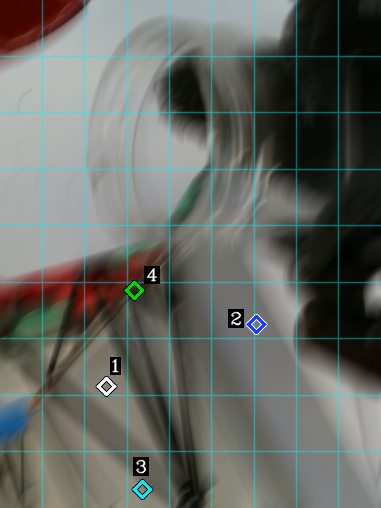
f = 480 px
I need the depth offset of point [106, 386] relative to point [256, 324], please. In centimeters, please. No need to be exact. 83 centimetres
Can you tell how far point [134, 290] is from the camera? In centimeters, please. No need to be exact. 83 centimetres
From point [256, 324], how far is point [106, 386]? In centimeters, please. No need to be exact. 101 centimetres
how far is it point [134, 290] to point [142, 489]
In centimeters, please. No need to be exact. 111 centimetres
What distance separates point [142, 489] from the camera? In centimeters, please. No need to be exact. 166 centimetres
